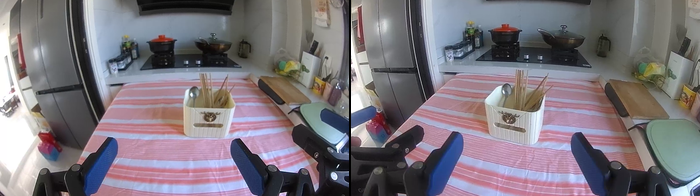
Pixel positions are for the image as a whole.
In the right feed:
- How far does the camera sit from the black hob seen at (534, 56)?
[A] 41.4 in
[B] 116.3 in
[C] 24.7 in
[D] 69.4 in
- [A]
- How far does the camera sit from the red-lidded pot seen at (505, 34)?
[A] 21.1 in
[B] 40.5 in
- [B]
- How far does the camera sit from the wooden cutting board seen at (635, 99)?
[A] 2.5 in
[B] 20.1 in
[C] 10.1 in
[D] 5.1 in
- [B]
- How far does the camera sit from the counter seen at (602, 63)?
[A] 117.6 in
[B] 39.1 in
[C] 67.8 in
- [B]
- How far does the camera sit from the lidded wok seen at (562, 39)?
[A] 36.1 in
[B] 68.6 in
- [A]
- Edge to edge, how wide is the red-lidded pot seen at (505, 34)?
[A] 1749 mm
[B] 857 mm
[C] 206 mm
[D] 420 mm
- [C]
